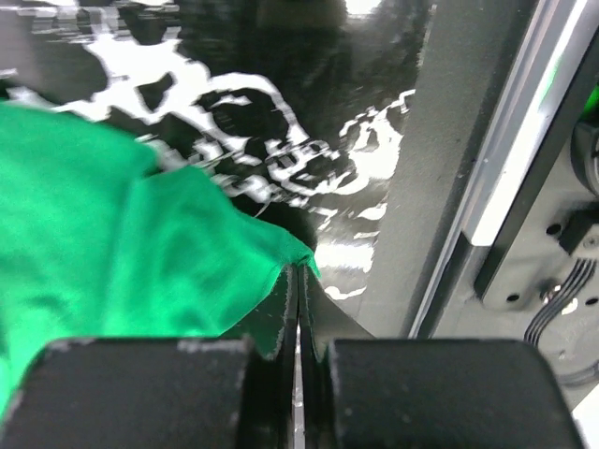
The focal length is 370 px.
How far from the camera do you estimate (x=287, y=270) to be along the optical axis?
14.1cm

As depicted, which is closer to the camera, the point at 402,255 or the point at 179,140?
the point at 179,140

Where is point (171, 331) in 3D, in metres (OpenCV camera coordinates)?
(-0.066, 0.052, 0.184)

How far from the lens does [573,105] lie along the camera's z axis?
126 millimetres

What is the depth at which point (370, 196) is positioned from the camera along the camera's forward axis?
0.498ft

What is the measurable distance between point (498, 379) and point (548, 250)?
0.153 metres

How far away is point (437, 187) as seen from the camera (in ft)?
0.559

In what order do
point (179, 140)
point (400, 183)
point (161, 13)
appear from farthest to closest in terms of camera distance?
point (400, 183)
point (179, 140)
point (161, 13)

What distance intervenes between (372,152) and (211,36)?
6.9 centimetres

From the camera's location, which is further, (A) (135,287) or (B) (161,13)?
(A) (135,287)

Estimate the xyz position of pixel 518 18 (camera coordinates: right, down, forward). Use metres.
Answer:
(0.078, -0.076, 0.131)

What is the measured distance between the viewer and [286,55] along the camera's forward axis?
120mm

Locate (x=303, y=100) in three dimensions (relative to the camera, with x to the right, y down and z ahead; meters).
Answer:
(0.000, -0.045, 0.129)

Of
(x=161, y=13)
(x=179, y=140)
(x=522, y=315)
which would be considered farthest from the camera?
(x=522, y=315)

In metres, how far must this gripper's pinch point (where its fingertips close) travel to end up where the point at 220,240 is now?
0.036

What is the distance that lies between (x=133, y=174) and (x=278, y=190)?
0.057 m

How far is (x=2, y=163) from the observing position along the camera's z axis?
5.18 inches

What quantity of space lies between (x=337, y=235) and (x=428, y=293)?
79 millimetres

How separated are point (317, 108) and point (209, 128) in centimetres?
4.0

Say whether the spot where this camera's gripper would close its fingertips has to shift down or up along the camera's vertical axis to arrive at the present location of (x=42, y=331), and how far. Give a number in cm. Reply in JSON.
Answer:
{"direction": "down", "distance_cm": 3.4}

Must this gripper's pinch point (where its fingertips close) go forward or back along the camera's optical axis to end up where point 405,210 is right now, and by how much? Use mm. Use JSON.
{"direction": "forward", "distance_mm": 27}

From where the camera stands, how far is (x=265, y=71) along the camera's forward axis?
12.3cm

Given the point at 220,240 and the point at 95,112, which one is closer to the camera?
the point at 95,112

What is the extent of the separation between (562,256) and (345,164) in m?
0.105

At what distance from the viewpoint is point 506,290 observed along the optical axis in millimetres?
169

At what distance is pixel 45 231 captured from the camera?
0.503ft

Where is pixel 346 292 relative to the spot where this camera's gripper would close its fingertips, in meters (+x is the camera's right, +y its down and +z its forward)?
(0.024, 0.013, 0.034)
